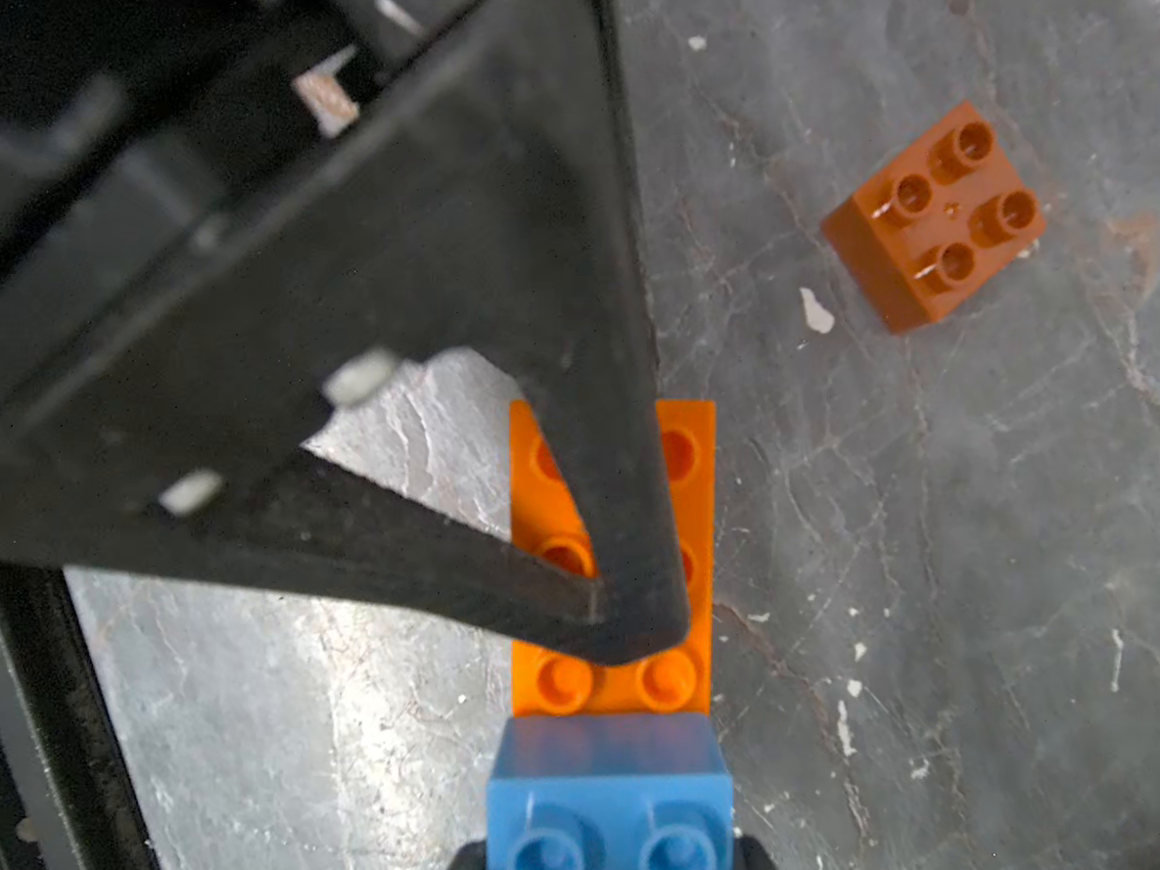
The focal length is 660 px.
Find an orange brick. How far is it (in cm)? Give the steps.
Position in the image: (941, 217)
Opposite edges: (888, 165), (984, 281)
Apparent size = √((984 − 888)² + (281 − 165)²) = 151 px
Real size ≈ 3.1 cm
Depth = focal length × real size ÷ apparent size = 660 × 3.1 ÷ 151 = 13.5 cm
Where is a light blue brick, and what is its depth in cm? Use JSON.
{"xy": [608, 788], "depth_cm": 8.3}
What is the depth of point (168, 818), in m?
0.161
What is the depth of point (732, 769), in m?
0.168
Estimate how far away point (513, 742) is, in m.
0.093
